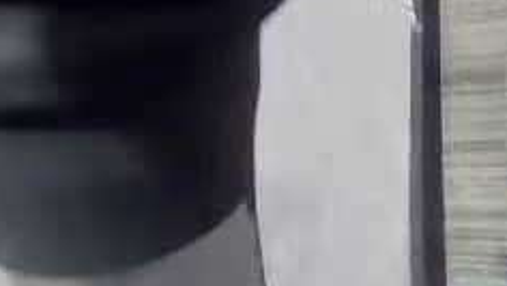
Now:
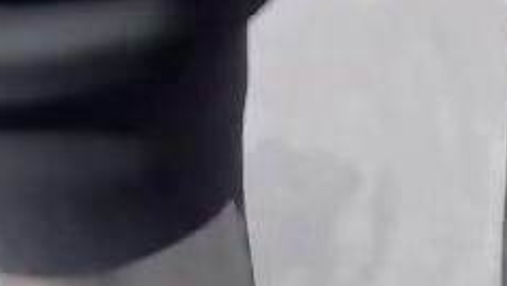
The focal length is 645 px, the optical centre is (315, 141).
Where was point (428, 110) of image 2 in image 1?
[328, 100]
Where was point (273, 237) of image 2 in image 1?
hidden
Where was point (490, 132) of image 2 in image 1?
[394, 121]
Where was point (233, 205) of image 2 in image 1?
on the gripper
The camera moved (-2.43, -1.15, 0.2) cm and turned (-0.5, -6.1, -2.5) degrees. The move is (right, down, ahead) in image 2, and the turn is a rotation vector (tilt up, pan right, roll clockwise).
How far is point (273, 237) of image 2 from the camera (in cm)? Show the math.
In image 1: hidden, so can't triangulate
Depth ≈ 36.5 cm
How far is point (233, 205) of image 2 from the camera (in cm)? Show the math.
In image 1: it moves with the camera, so can't triangulate
Depth ≈ 7.5 cm
